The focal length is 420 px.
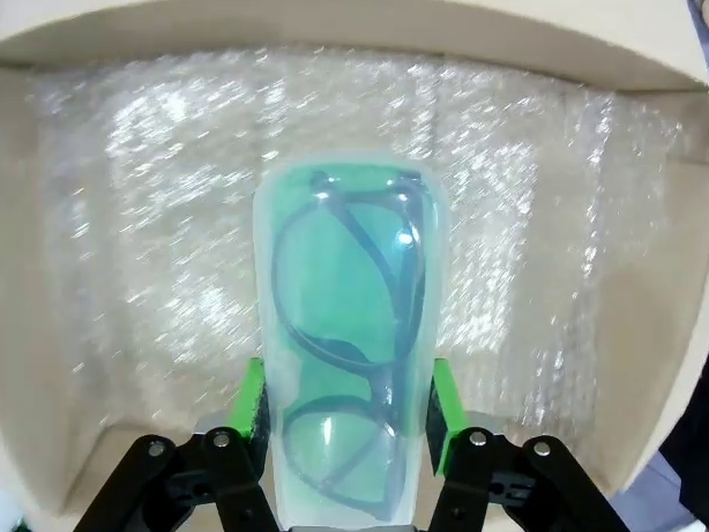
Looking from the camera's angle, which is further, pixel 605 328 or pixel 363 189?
pixel 605 328

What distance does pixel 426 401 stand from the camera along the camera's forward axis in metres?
0.13

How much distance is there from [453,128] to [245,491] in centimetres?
20.7

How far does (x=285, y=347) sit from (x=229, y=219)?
0.396 feet

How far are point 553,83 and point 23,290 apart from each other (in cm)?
32.7

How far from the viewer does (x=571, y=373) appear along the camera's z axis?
25.2 cm

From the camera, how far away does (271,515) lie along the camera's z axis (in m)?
0.07

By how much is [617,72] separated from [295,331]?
202 mm

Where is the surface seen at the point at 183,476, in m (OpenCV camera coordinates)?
(-0.042, 0.051, 0.087)

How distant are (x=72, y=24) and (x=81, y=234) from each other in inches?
5.48

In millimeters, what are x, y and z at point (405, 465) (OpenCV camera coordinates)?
(18, 71, 136)

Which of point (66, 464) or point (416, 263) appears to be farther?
point (66, 464)

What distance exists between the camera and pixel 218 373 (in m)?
0.26

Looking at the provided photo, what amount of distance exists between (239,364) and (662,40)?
295mm

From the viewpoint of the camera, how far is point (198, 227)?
226 mm

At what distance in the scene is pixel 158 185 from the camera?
216 millimetres

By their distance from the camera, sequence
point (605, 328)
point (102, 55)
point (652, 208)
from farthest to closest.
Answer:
1. point (605, 328)
2. point (652, 208)
3. point (102, 55)

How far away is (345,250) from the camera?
123 millimetres

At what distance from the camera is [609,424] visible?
218 mm

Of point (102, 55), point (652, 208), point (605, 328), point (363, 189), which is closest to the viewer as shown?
point (363, 189)

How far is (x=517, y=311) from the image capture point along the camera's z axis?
257 mm

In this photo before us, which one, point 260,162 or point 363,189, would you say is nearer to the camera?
point 363,189

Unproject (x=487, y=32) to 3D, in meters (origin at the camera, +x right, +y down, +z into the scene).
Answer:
(0.057, -0.101, 0.154)
